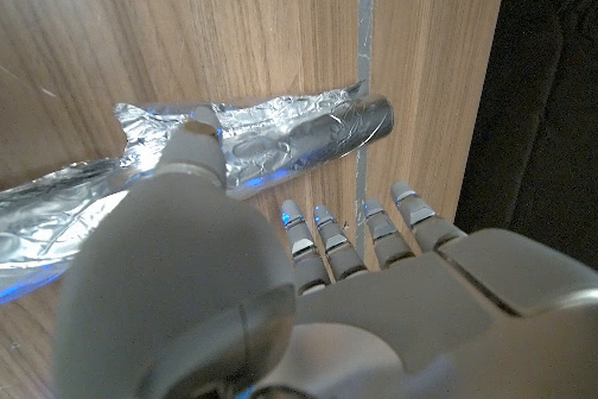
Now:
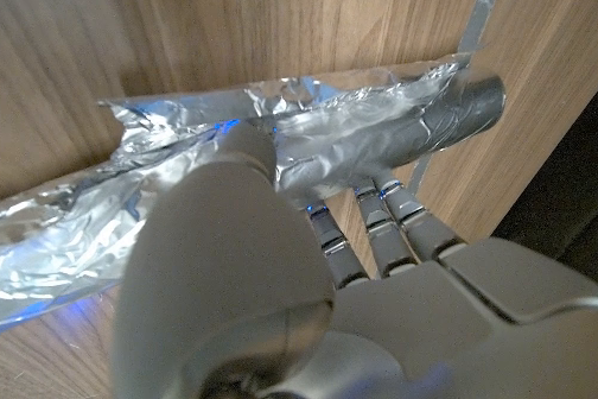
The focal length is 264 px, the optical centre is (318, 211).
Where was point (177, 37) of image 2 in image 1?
[158, 65]
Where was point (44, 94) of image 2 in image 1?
[64, 102]
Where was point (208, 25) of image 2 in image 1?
[178, 58]
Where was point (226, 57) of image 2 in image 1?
[191, 78]
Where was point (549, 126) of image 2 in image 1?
[450, 132]
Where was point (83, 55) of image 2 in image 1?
[94, 76]
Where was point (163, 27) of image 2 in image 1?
[148, 59]
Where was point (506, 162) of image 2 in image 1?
[426, 162]
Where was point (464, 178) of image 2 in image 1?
[395, 177]
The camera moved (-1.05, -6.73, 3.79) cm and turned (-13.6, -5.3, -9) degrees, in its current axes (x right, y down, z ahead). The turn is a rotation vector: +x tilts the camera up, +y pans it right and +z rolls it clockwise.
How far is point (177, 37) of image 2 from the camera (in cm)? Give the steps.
In image 1: (158, 65)
Lens distortion: small, but non-square pixels can throw off triangulation
Estimated depth ≈ 10.5 cm
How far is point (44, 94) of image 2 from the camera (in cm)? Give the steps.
In image 1: (64, 102)
Lens distortion: small, but non-square pixels can throw off triangulation
Estimated depth ≈ 9.8 cm
